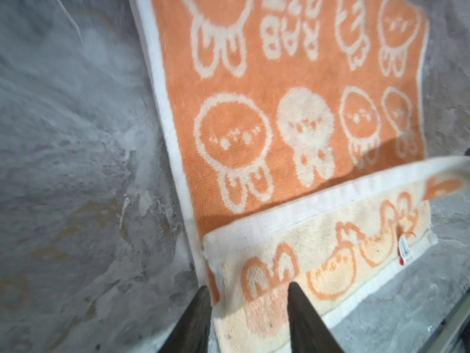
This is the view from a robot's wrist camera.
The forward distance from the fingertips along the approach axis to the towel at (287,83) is 9 centimeters.
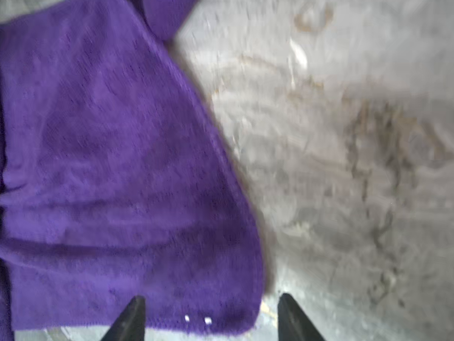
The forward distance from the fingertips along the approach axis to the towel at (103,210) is 7 centimeters.
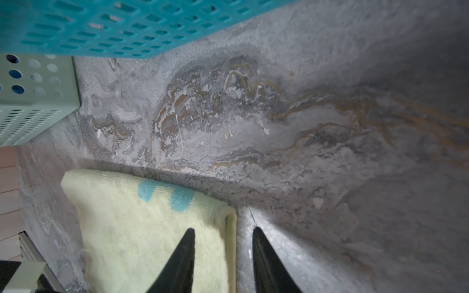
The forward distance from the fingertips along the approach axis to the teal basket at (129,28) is 3 centimeters.
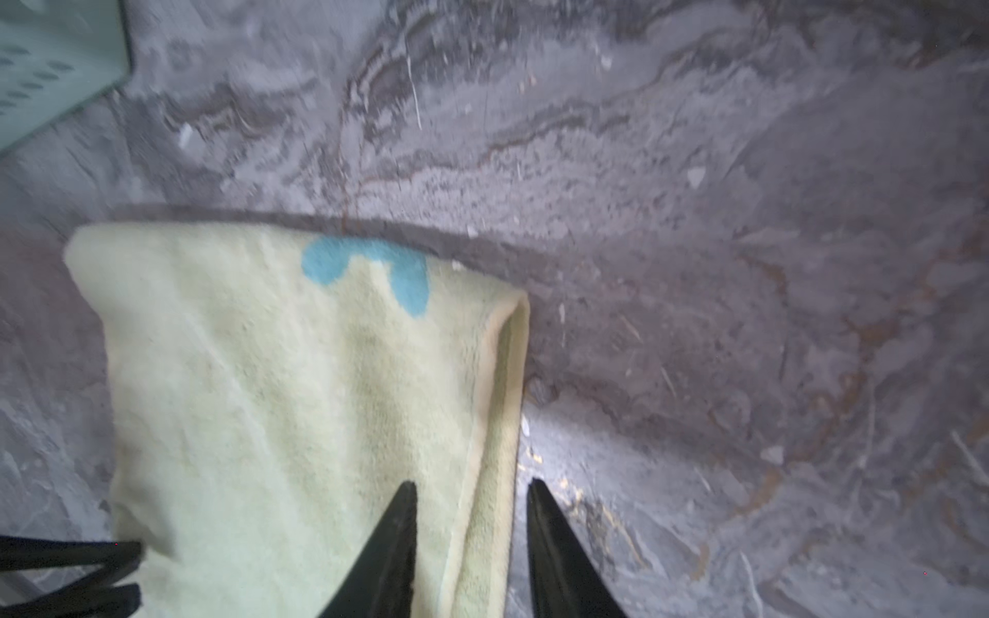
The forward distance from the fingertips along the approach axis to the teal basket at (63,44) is 14 centimeters.
